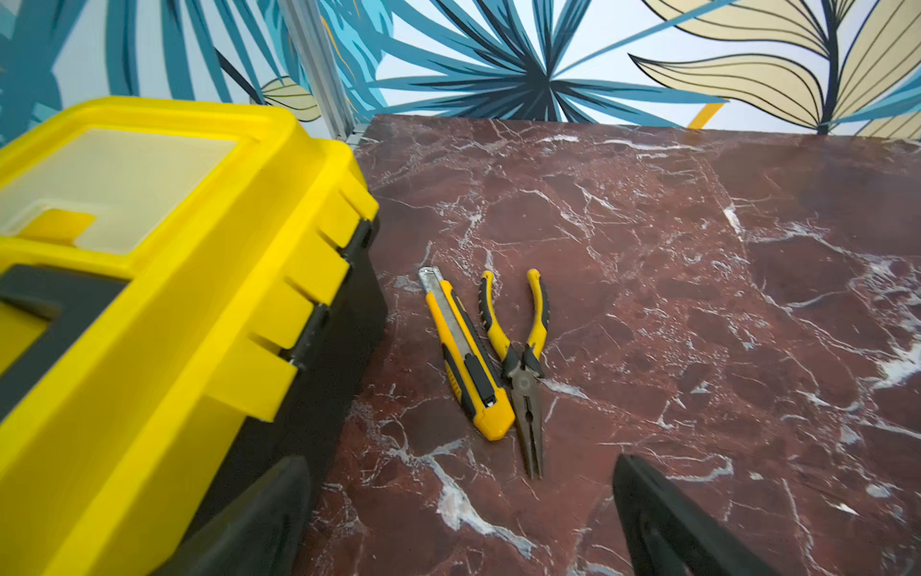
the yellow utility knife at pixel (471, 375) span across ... 3 centimetres
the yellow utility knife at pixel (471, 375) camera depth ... 25 centimetres
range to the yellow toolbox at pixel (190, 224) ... 12 centimetres
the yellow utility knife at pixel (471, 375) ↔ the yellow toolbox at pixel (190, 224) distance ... 19 centimetres
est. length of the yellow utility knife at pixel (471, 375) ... 16 centimetres
